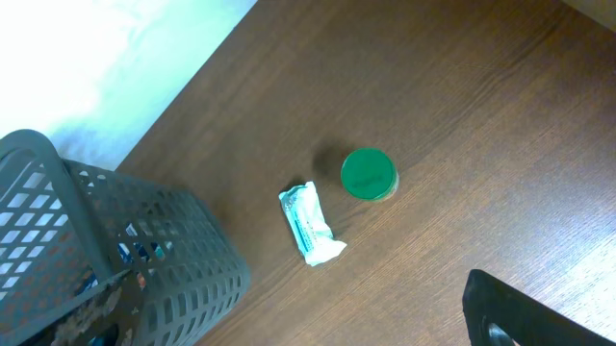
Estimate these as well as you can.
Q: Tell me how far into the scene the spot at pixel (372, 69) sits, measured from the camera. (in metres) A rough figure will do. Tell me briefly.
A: Roughly 0.49 meters.
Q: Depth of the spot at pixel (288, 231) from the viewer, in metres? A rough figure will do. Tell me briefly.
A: 0.51 meters, roughly.
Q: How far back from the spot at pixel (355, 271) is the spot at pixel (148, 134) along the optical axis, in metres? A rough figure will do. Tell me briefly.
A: I'd say 0.18 meters.
